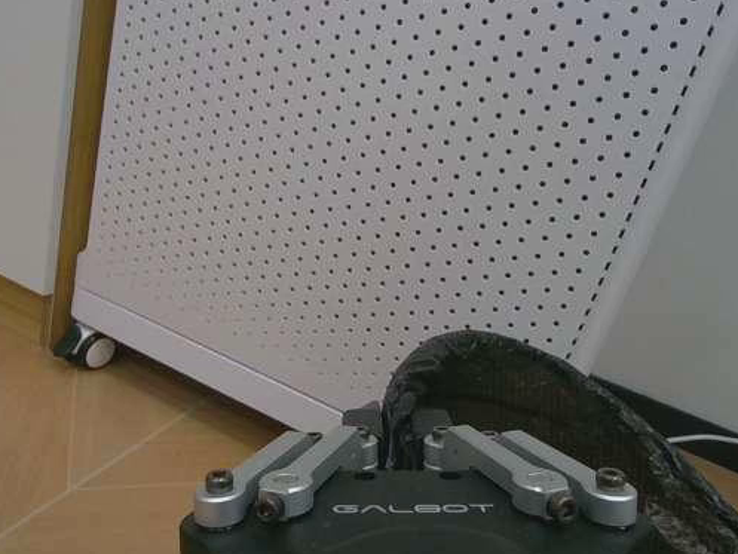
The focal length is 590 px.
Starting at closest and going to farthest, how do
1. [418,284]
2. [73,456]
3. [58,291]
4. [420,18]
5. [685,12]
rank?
[685,12] → [420,18] → [418,284] → [73,456] → [58,291]

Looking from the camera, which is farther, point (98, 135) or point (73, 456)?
point (98, 135)

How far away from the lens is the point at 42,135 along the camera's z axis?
0.62m

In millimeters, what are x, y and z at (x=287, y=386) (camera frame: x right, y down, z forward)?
(-83, 112, 594)

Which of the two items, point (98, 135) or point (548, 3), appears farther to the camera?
point (98, 135)

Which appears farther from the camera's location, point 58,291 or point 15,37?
point 58,291

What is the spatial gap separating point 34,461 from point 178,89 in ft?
1.24

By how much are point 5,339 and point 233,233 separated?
352mm

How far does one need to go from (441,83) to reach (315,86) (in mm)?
113

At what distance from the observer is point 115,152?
60.9 cm

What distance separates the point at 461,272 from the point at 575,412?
22.1 centimetres

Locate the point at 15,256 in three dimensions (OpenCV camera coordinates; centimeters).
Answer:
(-41.1, -2.4, 67.5)

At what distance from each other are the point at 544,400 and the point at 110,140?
20.35 inches

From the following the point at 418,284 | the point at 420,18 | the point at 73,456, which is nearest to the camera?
the point at 420,18

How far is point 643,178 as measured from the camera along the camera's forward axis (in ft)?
1.45

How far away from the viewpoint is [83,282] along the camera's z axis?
2.181ft

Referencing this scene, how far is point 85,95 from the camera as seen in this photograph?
0.61 meters

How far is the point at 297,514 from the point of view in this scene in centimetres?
14.2

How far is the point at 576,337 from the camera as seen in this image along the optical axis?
0.49 meters

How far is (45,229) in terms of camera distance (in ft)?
2.13

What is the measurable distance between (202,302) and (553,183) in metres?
0.36

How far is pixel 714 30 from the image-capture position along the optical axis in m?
0.41

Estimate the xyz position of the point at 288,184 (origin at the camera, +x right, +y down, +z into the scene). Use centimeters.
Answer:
(-7.4, -8.5, 54.5)
